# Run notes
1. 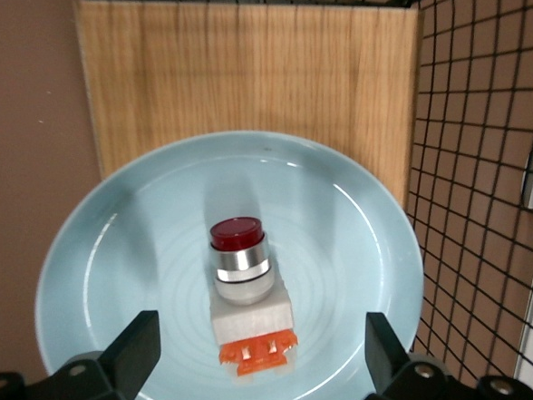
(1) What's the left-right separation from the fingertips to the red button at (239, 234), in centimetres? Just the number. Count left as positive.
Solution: +1.0
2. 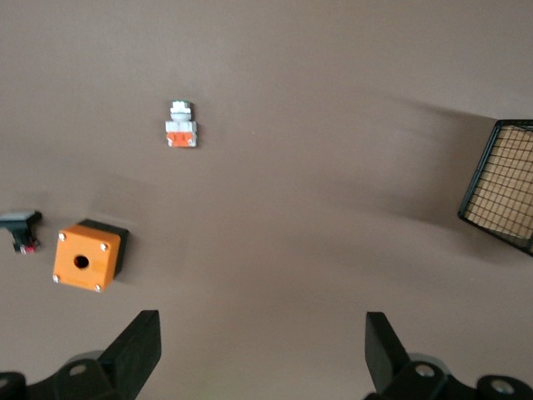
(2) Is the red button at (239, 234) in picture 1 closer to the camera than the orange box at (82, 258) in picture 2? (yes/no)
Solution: Yes.
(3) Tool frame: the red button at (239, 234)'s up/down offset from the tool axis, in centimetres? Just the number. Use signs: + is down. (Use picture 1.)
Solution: -4.6
